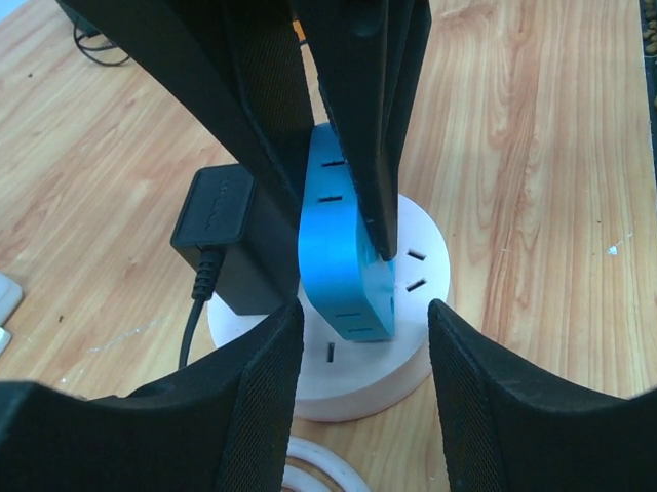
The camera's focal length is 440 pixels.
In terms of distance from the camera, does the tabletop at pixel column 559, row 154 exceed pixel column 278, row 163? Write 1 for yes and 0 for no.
1
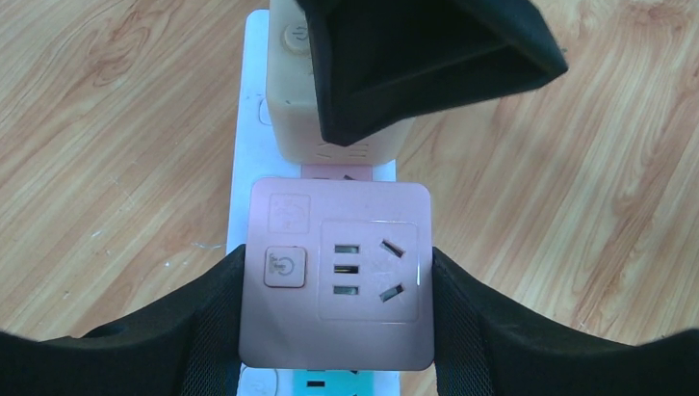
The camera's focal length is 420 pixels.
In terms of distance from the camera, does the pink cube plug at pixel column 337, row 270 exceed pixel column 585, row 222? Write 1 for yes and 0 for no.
0
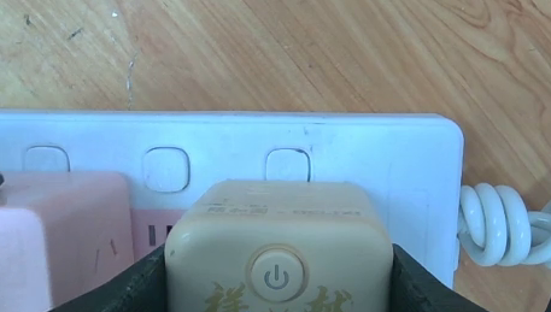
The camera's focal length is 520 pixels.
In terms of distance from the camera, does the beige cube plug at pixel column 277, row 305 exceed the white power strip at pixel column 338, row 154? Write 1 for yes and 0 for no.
0
